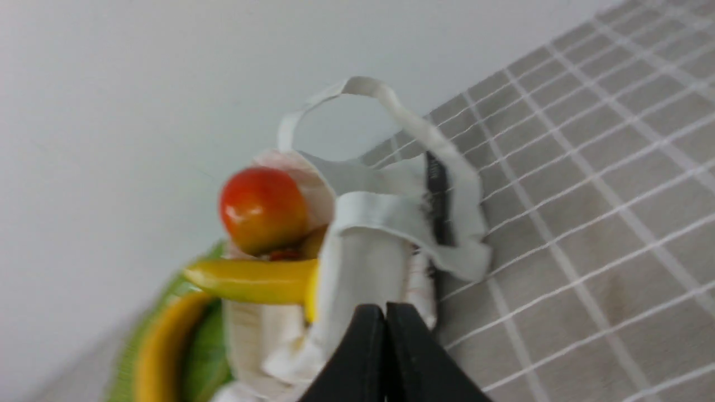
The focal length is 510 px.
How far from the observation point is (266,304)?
39.1cm

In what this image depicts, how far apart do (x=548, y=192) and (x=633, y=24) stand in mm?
186

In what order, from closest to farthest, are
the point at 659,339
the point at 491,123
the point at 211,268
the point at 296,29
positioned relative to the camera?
the point at 659,339
the point at 211,268
the point at 491,123
the point at 296,29

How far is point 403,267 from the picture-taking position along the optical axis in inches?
13.43

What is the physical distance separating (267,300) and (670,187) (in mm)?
279

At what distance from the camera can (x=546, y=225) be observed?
335 millimetres

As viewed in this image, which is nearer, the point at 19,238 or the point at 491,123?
the point at 491,123

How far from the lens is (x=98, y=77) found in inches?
21.54

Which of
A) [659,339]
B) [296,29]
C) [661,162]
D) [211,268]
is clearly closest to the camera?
[659,339]

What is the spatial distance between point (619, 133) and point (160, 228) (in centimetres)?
55.4

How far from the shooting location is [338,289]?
11.81 inches

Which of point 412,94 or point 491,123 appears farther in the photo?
point 412,94

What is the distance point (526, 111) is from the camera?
43.3 cm

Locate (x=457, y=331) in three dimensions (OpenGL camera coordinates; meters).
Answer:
(0.058, -0.079, -0.329)

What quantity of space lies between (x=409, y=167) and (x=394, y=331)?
345 mm

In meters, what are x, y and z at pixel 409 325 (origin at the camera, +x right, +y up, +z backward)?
(0.008, -0.023, -0.101)

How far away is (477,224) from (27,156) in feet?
1.765

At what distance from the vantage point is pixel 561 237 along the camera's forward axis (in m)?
0.320

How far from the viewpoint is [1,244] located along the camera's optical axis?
0.672 m

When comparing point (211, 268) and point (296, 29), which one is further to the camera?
point (296, 29)

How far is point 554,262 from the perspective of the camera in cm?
31.1

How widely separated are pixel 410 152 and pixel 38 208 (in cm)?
47.8

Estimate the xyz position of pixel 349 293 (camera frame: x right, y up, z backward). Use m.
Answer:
(-0.011, -0.050, -0.305)
